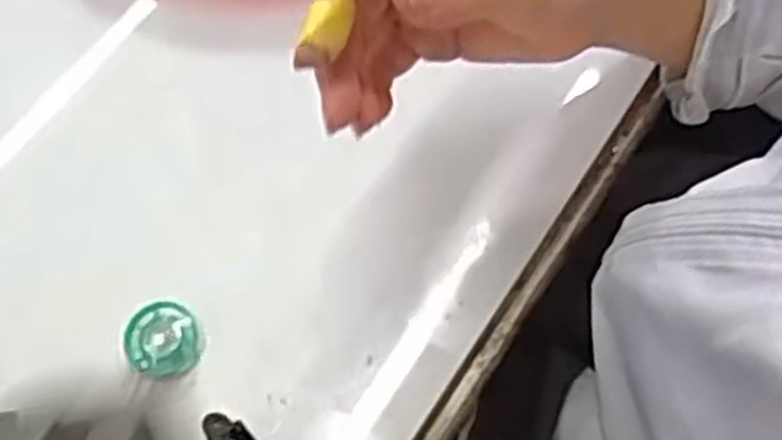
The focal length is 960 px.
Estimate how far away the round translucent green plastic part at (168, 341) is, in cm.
38.0
